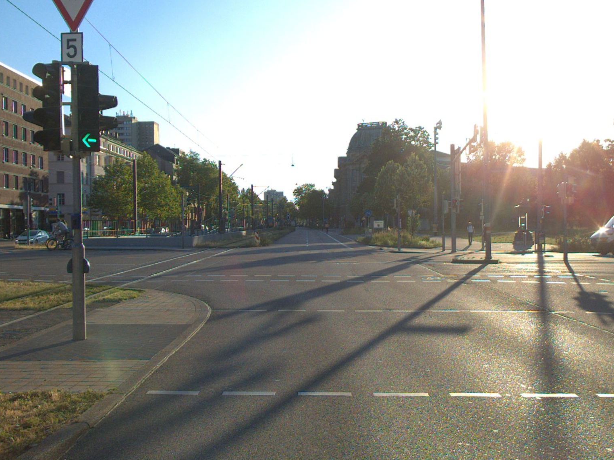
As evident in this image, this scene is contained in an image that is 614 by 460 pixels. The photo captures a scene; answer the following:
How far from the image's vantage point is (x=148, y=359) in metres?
7.37

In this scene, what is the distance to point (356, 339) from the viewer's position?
878 centimetres

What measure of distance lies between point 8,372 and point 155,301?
19.9ft

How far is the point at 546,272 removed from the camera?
20.6m

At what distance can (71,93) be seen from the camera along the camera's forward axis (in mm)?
8762

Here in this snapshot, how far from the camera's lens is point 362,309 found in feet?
39.0

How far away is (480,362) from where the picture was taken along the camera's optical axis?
7.34 meters

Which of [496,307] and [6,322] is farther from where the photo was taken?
[496,307]

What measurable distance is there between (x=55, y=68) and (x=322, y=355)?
16.1 ft

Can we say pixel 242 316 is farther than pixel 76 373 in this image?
Yes

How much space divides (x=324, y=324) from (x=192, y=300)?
12.7 feet

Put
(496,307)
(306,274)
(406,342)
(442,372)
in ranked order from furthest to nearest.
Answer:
(306,274) → (496,307) → (406,342) → (442,372)

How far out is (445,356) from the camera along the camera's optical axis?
763 cm

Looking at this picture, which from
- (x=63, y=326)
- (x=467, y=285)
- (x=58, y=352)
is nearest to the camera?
(x=58, y=352)

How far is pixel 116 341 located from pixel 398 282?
10005mm

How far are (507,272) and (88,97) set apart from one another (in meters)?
15.8

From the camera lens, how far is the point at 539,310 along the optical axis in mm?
11822

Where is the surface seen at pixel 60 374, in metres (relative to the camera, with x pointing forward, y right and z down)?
(6.77, -2.52, 1.41)

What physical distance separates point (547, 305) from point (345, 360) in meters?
6.58

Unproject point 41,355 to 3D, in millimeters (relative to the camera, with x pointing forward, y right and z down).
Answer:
(7756, -3107, 1409)

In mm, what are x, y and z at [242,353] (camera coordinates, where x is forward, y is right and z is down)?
(7826, -769, 1408)

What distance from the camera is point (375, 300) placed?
1327cm

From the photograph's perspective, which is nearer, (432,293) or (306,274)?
(432,293)
